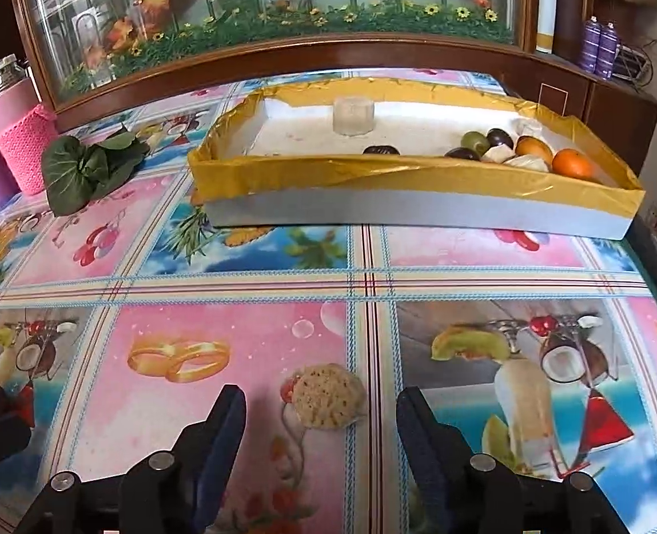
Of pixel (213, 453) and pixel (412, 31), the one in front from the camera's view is pixel (213, 453).
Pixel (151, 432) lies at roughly 4.8 inches from the camera.
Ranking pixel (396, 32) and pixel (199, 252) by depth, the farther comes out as pixel (396, 32).
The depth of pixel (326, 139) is 11.7 inches.
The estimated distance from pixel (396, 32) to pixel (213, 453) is 48.6 inches.
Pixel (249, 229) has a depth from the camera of 8.3 inches.
